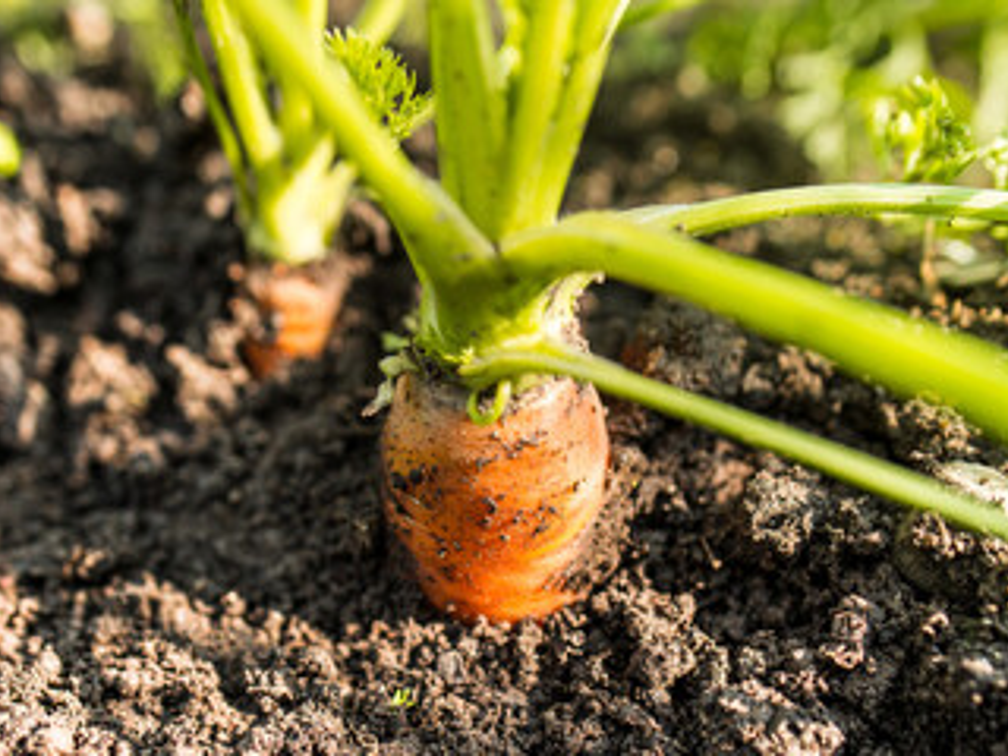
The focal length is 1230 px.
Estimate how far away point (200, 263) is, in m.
0.259
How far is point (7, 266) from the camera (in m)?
0.265
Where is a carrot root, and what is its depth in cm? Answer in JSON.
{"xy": [496, 496], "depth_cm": 18.6}
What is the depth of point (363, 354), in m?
0.238
